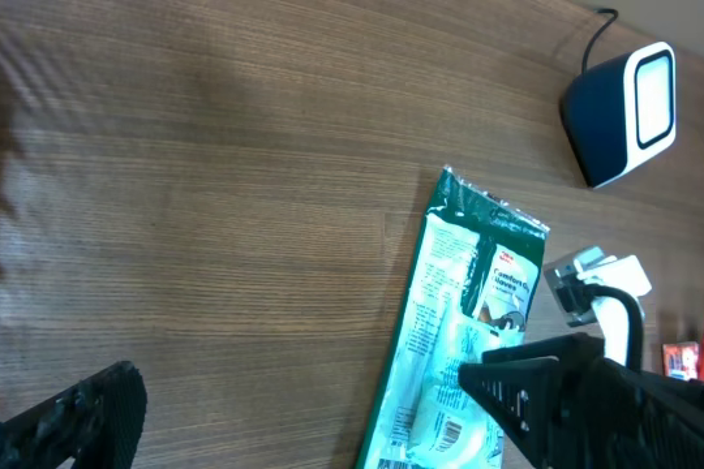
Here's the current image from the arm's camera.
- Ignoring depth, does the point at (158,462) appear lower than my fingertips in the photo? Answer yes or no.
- Yes.
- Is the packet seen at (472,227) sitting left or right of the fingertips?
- Going by the photo, right.
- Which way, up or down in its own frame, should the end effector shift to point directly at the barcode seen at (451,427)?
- It's down in the gripper's frame.
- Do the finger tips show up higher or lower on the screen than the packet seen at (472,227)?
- In the camera image, the finger tips appear lower than the packet seen at (472,227).
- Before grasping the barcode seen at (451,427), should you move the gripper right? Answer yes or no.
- Yes
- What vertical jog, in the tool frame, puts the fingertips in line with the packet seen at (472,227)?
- Go 3.3 inches down.
